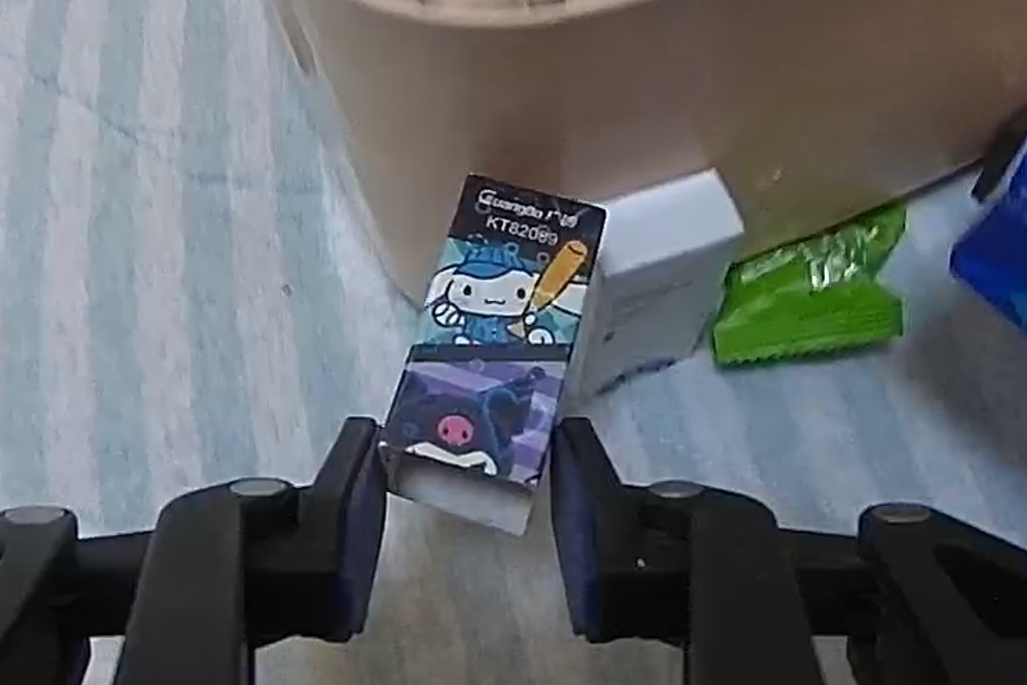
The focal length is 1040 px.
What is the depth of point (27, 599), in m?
0.077
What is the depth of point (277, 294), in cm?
24.8
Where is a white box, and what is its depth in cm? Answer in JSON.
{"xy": [664, 275], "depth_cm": 19.5}
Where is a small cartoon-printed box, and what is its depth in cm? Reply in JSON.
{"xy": [494, 351], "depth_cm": 14.8}
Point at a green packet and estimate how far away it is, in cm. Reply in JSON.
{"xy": [810, 282], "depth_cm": 22.9}
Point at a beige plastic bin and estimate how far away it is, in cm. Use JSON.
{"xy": [747, 67], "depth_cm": 17.6}
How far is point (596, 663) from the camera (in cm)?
19.4
